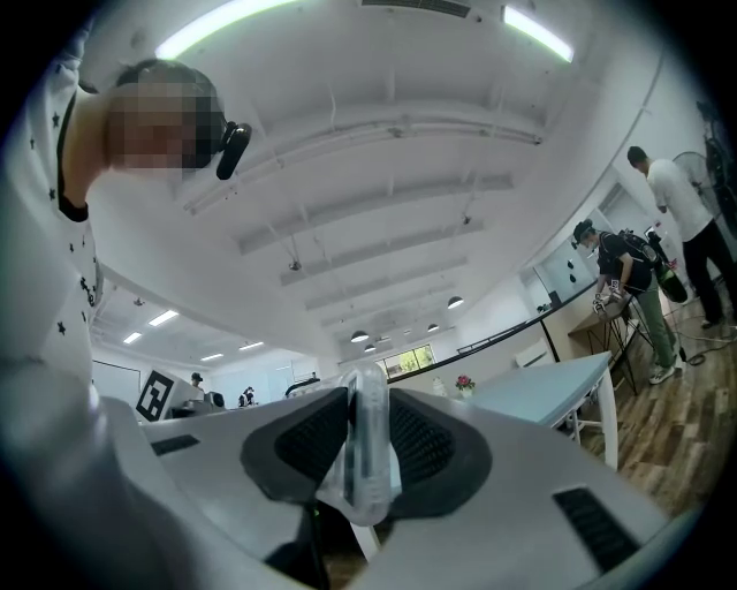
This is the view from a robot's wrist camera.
Measured from the camera, point x=501, y=289 is 4.4 m away.
Behind point x=417, y=152, at a greater camera distance, sits point x=278, y=387, by 2.8 m.
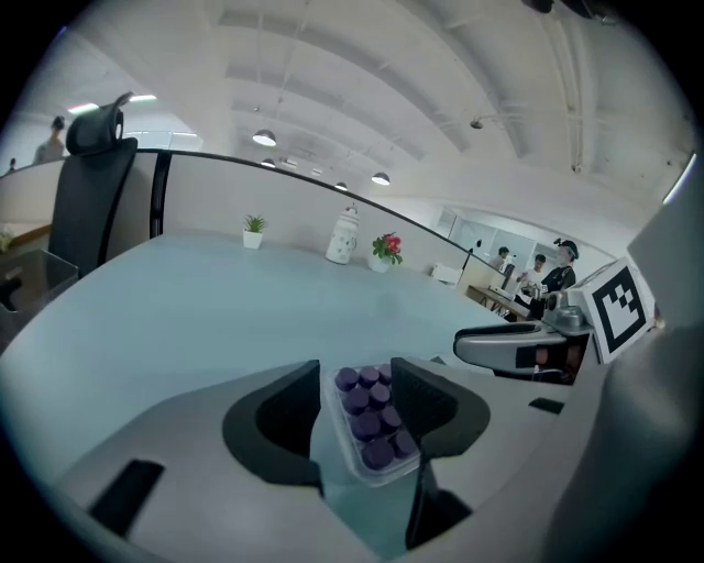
Measured from the camera, the small green plant located at x=254, y=229 is 0.4 m away.
Behind point x=365, y=239, at a greater camera distance, sits point x=468, y=294, by 0.7 m.
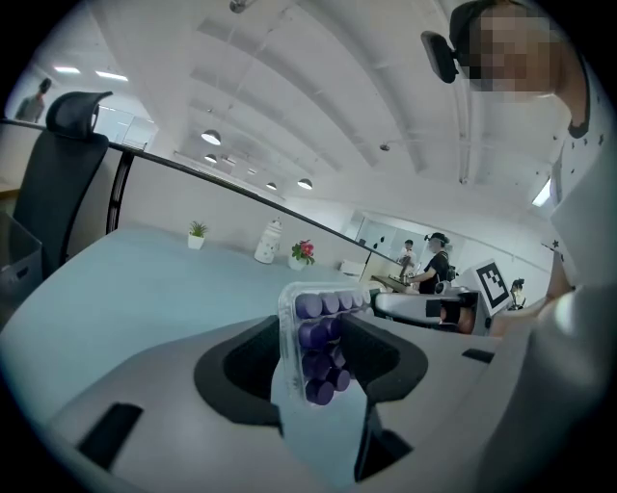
Measured from the camera, the small green plant located at x=197, y=233 is 0.4 m away.
Behind point x=185, y=273, at a greater camera distance, sits the red flower pot located at x=303, y=252, by 0.3 m.
